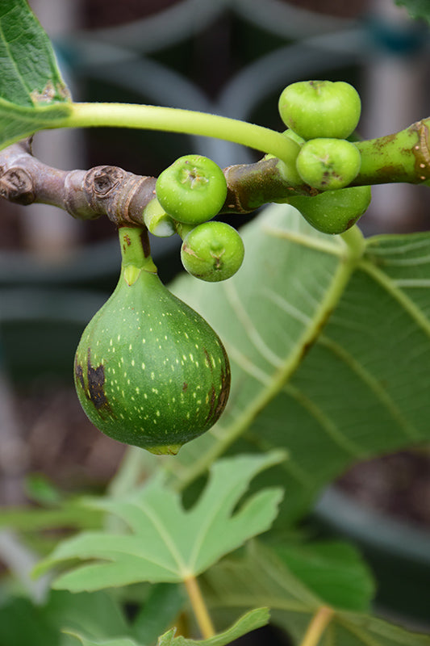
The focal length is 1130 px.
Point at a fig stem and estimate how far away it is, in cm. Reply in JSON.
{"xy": [184, 124], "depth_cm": 25.1}
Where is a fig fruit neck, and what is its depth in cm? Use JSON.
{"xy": [134, 254], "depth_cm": 29.0}
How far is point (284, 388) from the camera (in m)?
0.469
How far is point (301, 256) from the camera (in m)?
0.414
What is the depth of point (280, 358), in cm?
44.5
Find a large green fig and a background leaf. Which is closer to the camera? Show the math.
Large green fig: at (150, 361), depth: about 28.0 cm
Background leaf: at (172, 529), depth: about 41.0 cm
Comparison: 28.0 < 41.0
Closer to the camera: large green fig
